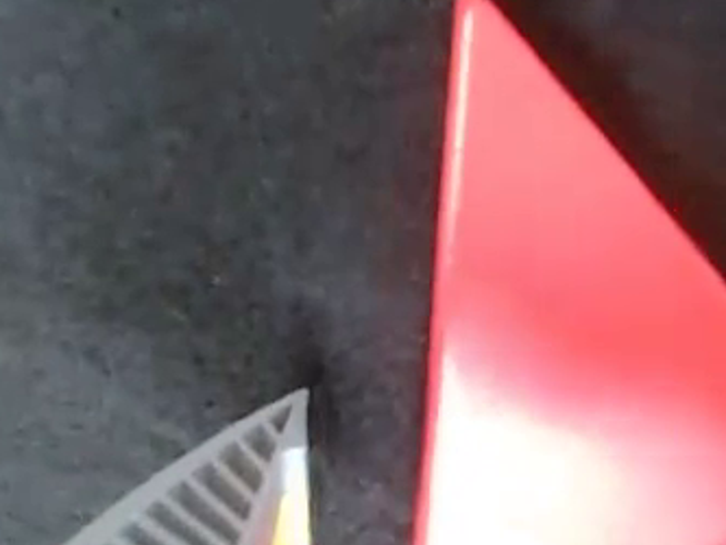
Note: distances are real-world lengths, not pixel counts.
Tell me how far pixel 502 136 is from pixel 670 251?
0.02 meters

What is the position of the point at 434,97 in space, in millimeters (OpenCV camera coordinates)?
(7, -18, 99)

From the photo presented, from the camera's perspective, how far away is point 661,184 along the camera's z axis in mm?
103

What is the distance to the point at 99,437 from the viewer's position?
0.367ft

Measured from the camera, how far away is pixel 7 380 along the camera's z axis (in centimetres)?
10.9

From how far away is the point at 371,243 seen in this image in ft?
0.34

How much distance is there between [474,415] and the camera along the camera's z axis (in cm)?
11.0

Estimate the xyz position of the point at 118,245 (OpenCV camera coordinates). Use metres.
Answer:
(-0.026, -0.003, 0.104)

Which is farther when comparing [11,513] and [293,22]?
[11,513]

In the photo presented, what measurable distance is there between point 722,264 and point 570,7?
0.107 feet

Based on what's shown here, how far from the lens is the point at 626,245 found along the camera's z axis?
0.10 meters

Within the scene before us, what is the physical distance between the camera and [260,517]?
0.332 feet

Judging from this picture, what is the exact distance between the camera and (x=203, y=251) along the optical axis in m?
0.10

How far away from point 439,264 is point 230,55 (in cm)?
3.0

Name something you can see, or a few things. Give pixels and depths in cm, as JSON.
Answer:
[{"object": "red triangle", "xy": [570, 282], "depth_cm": 10.4}]

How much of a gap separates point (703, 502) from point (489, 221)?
0.04m
